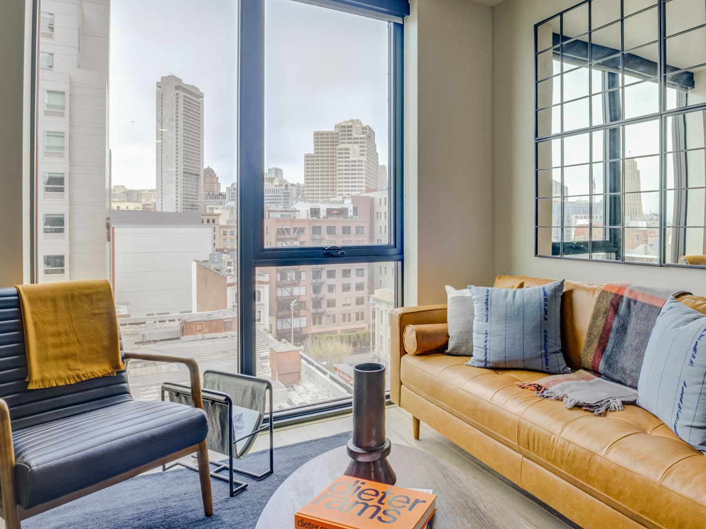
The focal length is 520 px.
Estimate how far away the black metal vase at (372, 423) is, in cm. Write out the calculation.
Endpoints: (380, 364), (369, 480)
Actual span ≈ 32.1 cm
Apparent span = √((380 - 369)² + (480 - 364)²) = 117 px
Depth = focal length · actual span / apparent span = 520 · 32.1 / 117 = 142.7 cm
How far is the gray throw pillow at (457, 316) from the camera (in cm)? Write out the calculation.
Endpoints: (459, 289), (459, 355)
Actual span ≈ 35.5 cm
Apparent span = 355 - 289 = 66 px
Depth = focal length · actual span / apparent span = 520 · 35.5 / 66 = 279.7 cm
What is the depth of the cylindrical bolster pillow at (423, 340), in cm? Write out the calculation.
Endpoints: (403, 340), (448, 337)
Actual span ≈ 24.8 cm
Apparent span = √((448 - 403)² + (340 - 337)²) = 45 px
Depth = focal length · actual span / apparent span = 520 · 24.8 / 45 = 286.6 cm
